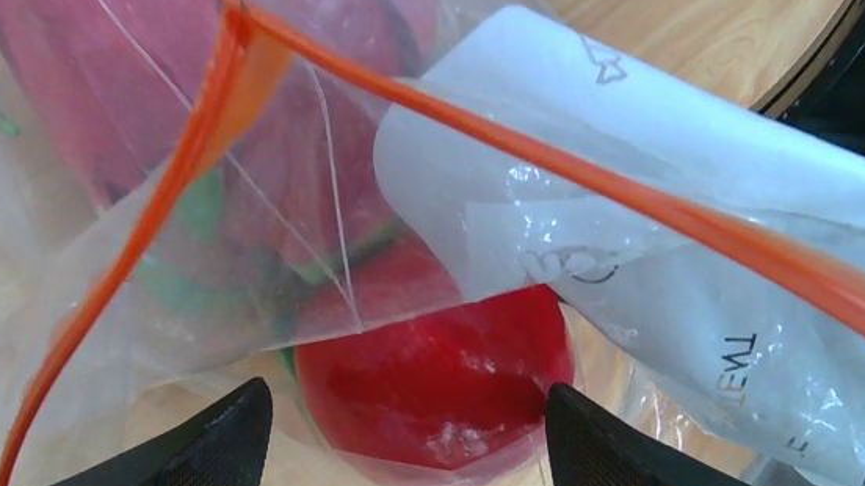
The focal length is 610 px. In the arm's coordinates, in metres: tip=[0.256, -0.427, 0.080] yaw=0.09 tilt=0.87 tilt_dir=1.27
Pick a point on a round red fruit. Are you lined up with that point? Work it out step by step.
Round red fruit: at (433, 380)
Going straight down, the gripper lands at: (407, 397)
Error right in the image ≈ 0.005 m
Error up in the image ≈ 0.005 m
Image right, in the arm's axes = (cos(yaw), sin(yaw)) = (cos(0.09), sin(0.09)) = (0.996, 0.090)
Image up, in the arm's axes = (-sin(yaw), cos(yaw)) = (-0.090, 0.996)
Move = error right · image right + error up · image up = 0.005 · (0.996, 0.090) + 0.005 · (-0.090, 0.996) = (0.005, 0.005) m
Goal = tip + move = (0.256, -0.427) + (0.005, 0.005) = (0.261, -0.422) m
Distance to move = √(0.005² + 0.005²) = 0.007 m
Lined up (within 0.02 m)? 0.007 < 0.02, so yes
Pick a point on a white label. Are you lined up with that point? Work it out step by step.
White label: at (652, 246)
Going straight down, the gripper lands at: (407, 397)
Error right in the image ≈ 0.018 m
Error up in the image ≈ 0.036 m
Image right, in the arm's axes = (cos(yaw), sin(yaw)) = (cos(0.09), sin(0.09)) = (0.996, 0.090)
Image up, in the arm's axes = (-sin(yaw), cos(yaw)) = (-0.090, 0.996)
Move = error right · image right + error up · image up = 0.018 · (0.996, 0.090) + 0.036 · (-0.090, 0.996) = (0.015, 0.037) m
Goal = tip + move = (0.256, -0.427) + (0.015, 0.037) = (0.271, -0.390) m
Distance to move = √(0.015² + 0.037²) = 0.040 m
Lined up (within 0.02 m)? 0.040 ≥ 0.02, so no
